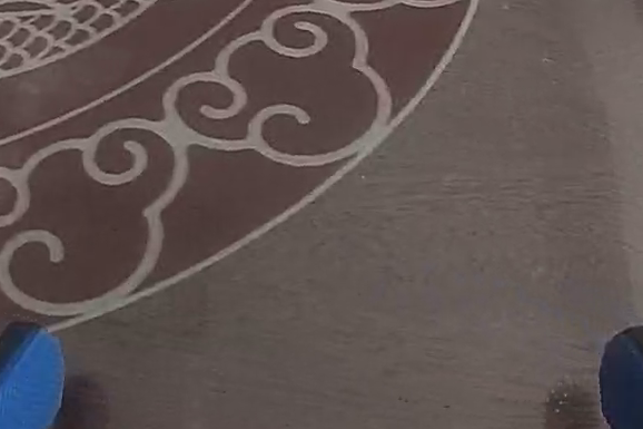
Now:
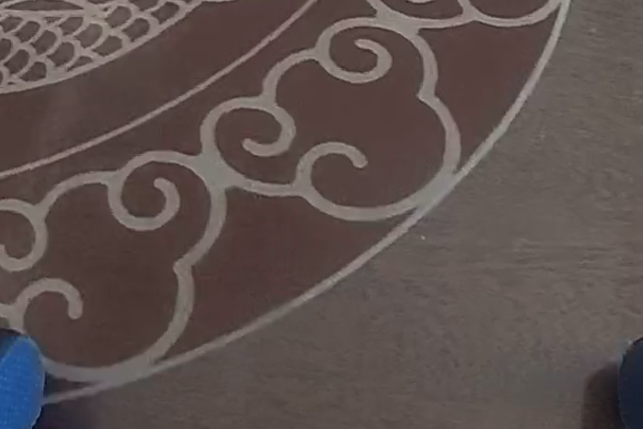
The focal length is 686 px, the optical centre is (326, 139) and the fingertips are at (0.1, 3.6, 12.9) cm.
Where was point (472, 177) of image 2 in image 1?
[402, 127]
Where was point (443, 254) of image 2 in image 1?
[380, 189]
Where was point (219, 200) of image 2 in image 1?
[182, 156]
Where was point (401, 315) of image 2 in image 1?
[346, 241]
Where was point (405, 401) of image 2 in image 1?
[357, 313]
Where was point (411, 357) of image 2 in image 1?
[357, 274]
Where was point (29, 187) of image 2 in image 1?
[10, 156]
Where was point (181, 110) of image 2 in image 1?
[145, 86]
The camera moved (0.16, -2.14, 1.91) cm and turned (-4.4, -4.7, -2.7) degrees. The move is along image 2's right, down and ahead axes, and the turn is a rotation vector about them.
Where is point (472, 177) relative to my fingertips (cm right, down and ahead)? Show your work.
Match in image 1: (402, 127)
Lens distortion: small
Corrected for the turn = (402, 127) rotated by (4.4, 4.7, 2.7) degrees = (462, 79)
Shift in y = 79 - 177 = -98 px
Pixels from centre = 79 - 139 = -60 px
Depth = (focal length * move down - pixels from centre * move ahead) / shift = (686 * (-2.14) - (-60) * 1.91) / (-98) = (-1468.04 - (-114.6)) / (-98) = -1353.44 / (-98) = 13.8 cm
Right of the camera = (x - centre x) * depth / focal length = (472 - 326) * 13.8 / 686 = 2.9 cm
Down from the camera = (y - centre y) * depth / focal length = (177 - 139) * 13.8 / 686 = 0.8 cm
Offset = (right, down, depth) - fingertips = (2.9, 0.8, 13.8) - (0.1, 3.6, 12.9) = (2.8, -2.8, 0.9) cm
Between the fingers? no
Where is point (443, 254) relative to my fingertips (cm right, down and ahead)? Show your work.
Match in image 1: (380, 189)
Lens distortion: small
Corrected for the turn = (380, 189) rotated by (4.4, 4.7, 2.7) degrees = (436, 140)
Shift in y = 140 - 254 = -114 px
Pixels from centre = 140 - 139 = 1 px
Depth = (focal length * move down - pixels from centre * move ahead) / shift = (686 * (-2.14) - 1 * 1.91) / (-114) = (-1468.04 - 1.91) / (-114) = -1469.95 / (-114) = 12.9 cm
Right of the camera = (x - centre x) * depth / focal length = (443 - 326) * 12.9 / 686 = 2.2 cm
Down from the camera = (y - centre y) * depth / focal length = (254 - 139) * 12.9 / 686 = 2.2 cm
Offset = (right, down, depth) - fingertips = (2.2, 2.2, 12.9) - (0.1, 3.6, 12.9) = (2.1, -1.4, 0.0) cm
Between the fingers? maybe
